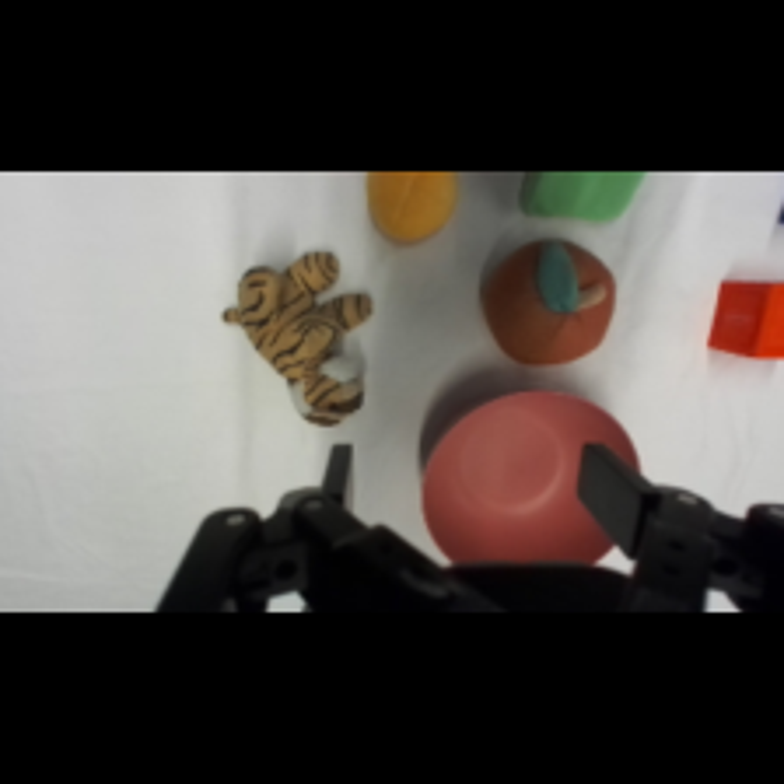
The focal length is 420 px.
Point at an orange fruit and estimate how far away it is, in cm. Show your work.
Location: (411, 204)
Edges: (369, 208), (453, 208)
Size in the image = 453 - 369 = 84 px
Physical size: about 6.0 cm
Distance = focal length * physical size / size in the image = 420 * 6.0 / 84 = 30.0 cm
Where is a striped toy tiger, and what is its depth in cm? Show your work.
Location: (302, 334)
Edges: (263, 266), (363, 388)
Size in the image = sqrt((363 - 263)^2 + (388 - 266)^2) = 158 px
Physical size: about 11.6 cm
Distance = focal length * physical size / size in the image = 420 * 11.6 / 158 = 30.8 cm
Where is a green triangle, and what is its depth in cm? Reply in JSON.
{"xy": [579, 194], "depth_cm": 31.1}
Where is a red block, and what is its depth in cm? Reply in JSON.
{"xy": [754, 316], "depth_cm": 32.6}
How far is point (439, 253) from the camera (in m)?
0.35
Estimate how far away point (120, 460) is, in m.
0.41
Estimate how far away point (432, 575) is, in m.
0.08
